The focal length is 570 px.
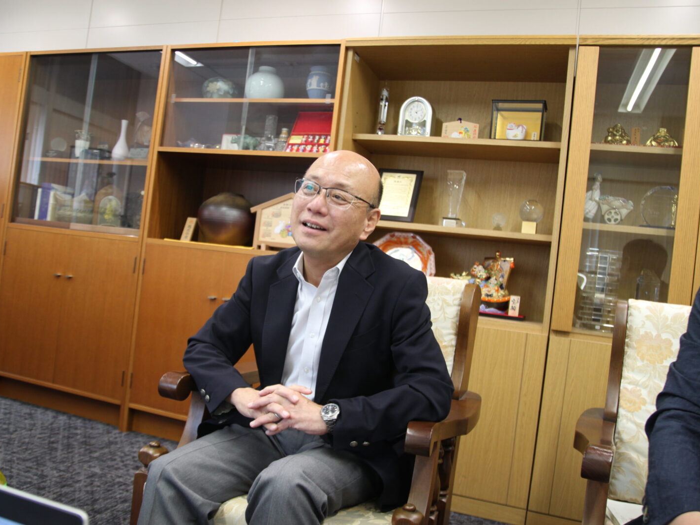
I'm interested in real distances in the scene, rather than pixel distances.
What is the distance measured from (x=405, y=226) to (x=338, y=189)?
1202mm

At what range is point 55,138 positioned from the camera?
3306 millimetres

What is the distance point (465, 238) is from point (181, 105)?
5.48 feet

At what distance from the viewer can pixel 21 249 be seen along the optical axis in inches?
127

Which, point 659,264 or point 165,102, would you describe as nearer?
point 659,264

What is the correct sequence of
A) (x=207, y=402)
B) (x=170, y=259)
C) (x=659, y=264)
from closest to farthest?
(x=207, y=402) < (x=659, y=264) < (x=170, y=259)

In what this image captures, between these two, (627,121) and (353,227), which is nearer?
(353,227)

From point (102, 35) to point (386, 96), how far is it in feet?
7.03

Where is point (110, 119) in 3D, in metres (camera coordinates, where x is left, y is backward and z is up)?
(1.36, -3.20, 0.81)

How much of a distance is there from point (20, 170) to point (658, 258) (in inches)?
133

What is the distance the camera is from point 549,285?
237cm

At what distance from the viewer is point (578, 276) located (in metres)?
2.35

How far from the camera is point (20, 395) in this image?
3247mm

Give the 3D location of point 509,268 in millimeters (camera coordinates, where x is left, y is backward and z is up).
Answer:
(-755, -2703, -28)

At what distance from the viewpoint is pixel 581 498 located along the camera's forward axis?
7.50 feet

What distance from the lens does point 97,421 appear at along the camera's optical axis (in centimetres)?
303

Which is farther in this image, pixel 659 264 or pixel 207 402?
pixel 659 264

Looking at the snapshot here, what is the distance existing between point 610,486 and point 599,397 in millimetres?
791

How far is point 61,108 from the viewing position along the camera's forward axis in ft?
10.8

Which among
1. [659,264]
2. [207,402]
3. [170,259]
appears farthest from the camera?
[170,259]

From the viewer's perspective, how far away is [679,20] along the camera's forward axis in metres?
2.78

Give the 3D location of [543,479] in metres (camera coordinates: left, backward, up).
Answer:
(-0.79, -2.34, -0.89)

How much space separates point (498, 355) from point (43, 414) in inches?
95.2
